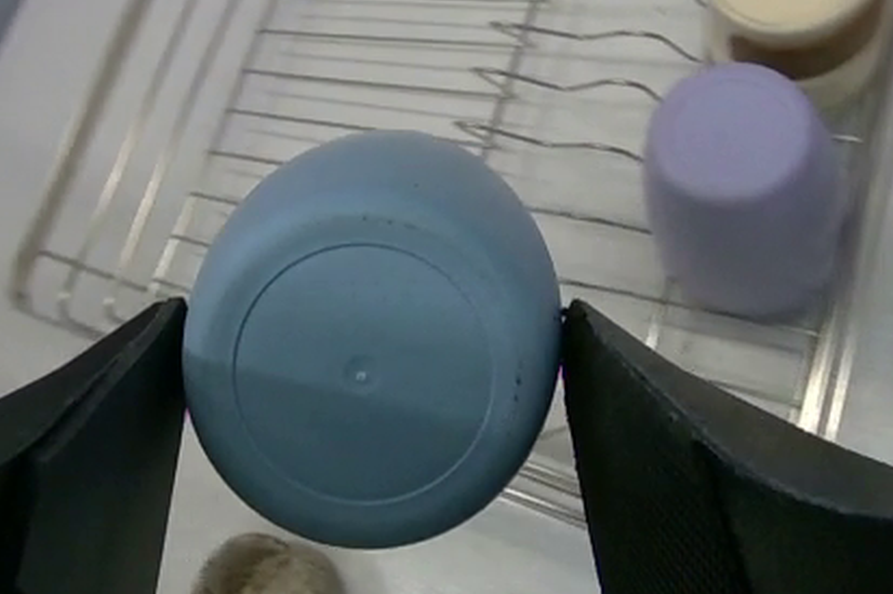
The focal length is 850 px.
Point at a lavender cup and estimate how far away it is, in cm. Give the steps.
Position in the image: (740, 160)
Endpoints: (645, 191), (844, 191)
Apparent size = 844 - 645 = 199 px
Real size ≈ 6.6 cm
Distance = focal length · real size / apparent size = 850 · 6.6 / 199 = 28.2 cm
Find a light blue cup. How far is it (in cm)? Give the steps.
Position in the image: (375, 316)
Endpoints: (371, 132), (371, 547)
Apparent size = 547 - 132 = 415 px
Real size ≈ 6.3 cm
Distance = focal length · real size / apparent size = 850 · 6.3 / 415 = 12.9 cm
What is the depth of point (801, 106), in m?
0.274
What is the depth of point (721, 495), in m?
0.079
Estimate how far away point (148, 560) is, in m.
0.117
